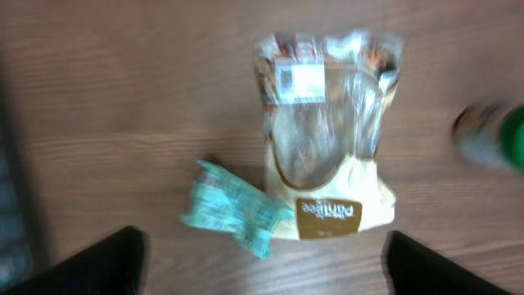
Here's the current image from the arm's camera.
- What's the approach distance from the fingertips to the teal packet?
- 168 mm.
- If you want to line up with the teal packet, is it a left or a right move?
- Left.
